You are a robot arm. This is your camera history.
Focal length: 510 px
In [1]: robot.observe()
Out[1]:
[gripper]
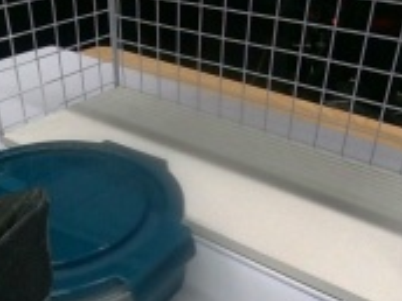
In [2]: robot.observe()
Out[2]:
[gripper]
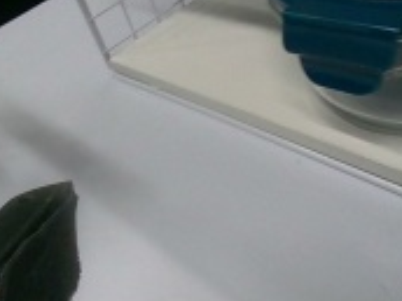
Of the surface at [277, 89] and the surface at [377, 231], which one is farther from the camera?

surface at [277, 89]

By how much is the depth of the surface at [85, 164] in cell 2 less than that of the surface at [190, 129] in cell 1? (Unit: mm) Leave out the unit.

169

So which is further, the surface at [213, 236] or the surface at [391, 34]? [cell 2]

surface at [213, 236]

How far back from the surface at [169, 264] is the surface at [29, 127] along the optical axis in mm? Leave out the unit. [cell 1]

221

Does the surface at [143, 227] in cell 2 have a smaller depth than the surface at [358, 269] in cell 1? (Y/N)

Y

